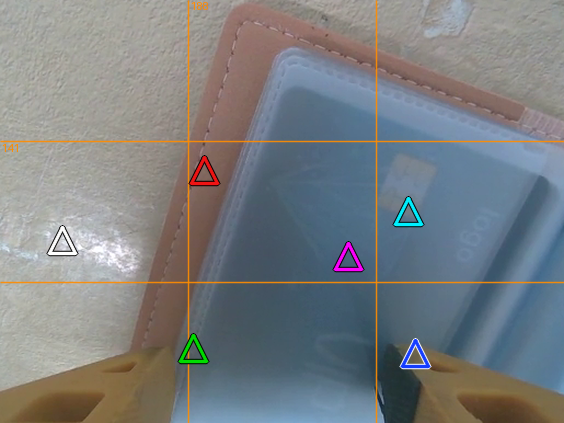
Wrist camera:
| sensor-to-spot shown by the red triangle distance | 0.09 metres |
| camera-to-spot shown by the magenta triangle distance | 0.09 metres |
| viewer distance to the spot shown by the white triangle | 0.10 metres |
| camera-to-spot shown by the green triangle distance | 0.10 metres |
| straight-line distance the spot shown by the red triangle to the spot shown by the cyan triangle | 0.04 metres |
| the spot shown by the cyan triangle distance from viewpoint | 0.09 metres |
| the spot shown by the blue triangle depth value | 0.09 metres |
